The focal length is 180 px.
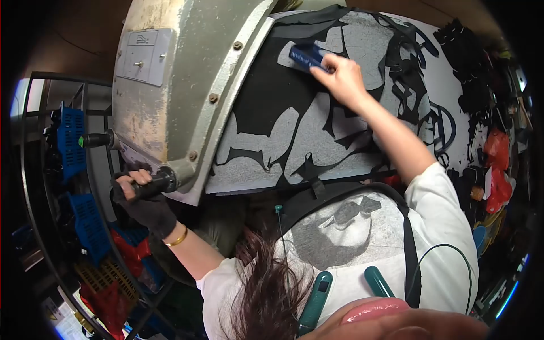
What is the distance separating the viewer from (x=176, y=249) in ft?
0.939

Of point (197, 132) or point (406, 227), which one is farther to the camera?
point (197, 132)

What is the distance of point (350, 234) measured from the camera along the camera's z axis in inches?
7.89

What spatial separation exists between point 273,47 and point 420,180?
0.452 m

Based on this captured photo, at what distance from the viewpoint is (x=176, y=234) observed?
28.4cm

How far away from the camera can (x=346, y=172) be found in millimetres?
415

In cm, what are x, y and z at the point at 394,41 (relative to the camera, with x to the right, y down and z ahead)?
(34.5, -36.7, 30.3)

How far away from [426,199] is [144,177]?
18.93 inches

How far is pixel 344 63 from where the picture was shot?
25.1 centimetres

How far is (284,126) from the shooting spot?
412 mm

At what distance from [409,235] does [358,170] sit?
0.868ft

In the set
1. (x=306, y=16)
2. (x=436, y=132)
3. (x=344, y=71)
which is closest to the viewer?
(x=344, y=71)

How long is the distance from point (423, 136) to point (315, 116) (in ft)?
1.142

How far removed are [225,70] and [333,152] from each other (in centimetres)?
31.5

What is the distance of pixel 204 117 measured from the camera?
1.117 feet

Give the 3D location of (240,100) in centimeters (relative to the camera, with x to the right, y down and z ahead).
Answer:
(-8.4, -17.3, 40.9)

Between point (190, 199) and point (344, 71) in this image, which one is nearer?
point (344, 71)

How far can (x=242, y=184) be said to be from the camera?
44.6 centimetres

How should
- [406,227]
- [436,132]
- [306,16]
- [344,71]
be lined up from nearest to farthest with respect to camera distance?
[406,227] → [344,71] → [306,16] → [436,132]

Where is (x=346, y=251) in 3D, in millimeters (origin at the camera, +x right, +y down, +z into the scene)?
(90, 101, 185)

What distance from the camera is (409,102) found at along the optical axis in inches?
14.21

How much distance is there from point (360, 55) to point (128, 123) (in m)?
0.602

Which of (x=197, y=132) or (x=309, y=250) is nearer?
(x=309, y=250)
